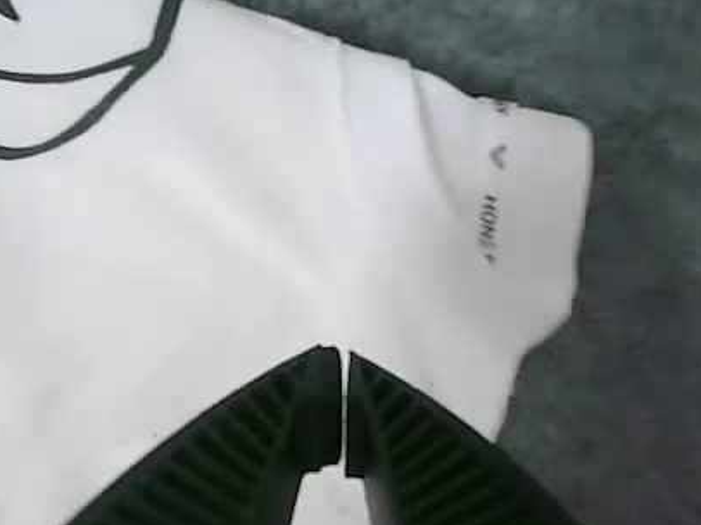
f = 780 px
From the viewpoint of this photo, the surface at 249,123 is two hundred fifteen millimetres away.
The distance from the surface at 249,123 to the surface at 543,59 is eighty-nine millimetres.
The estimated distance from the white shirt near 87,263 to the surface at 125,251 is ten millimetres.
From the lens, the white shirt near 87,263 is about two hundred eleven millimetres away.
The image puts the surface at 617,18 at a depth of two hundred thirty-two millimetres.
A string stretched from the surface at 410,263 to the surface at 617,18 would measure ninety-eight millimetres.
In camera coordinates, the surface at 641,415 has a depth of two hundred thirty-six millimetres.
